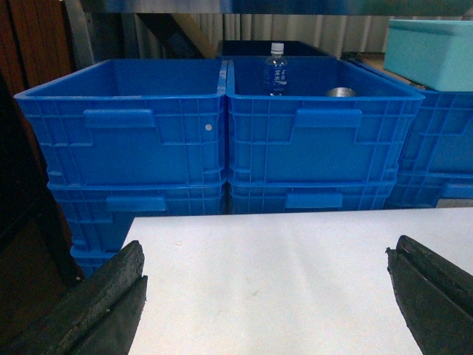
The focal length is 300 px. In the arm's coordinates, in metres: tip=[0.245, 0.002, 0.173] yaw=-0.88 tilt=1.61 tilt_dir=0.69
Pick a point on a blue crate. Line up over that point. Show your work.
Blue crate: at (120, 121)
Where the gripper would land: below the picture
Offset right in the picture ≈ -0.186 m
Offset up in the picture ≈ 0.357 m
Picture right, in the arm's axes = (cos(yaw), sin(yaw)) = (cos(-0.88), sin(-0.88)) = (0.637, -0.771)
Picture up, in the arm's axes = (-sin(yaw), cos(yaw)) = (0.771, 0.637)
Move = offset right × picture right + offset up × picture up = -0.186 × (0.637, -0.771) + 0.357 × (0.771, 0.637) = (0.157, 0.371) m
Goal = tip + move = (0.245, 0.002) + (0.157, 0.371) = (0.402, 0.373) m
Length of the move = √(0.157² + 0.371²) = 0.403 m
Already lined up (within 0.02 m)? 0.403 ≥ 0.02, so no
